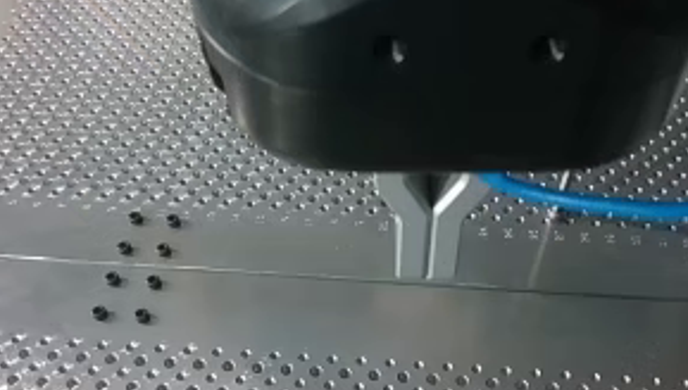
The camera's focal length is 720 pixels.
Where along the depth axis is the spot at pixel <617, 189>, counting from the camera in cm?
60.2 centimeters
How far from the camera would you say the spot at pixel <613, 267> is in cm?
54.6 centimeters
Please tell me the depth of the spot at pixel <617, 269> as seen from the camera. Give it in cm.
54.4 centimeters
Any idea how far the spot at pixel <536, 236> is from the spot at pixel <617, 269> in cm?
6.5 centimeters
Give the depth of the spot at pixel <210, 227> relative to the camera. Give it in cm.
57.9 centimeters
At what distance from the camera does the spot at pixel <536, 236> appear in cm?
56.7 centimeters
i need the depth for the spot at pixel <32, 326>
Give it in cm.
51.7 centimeters
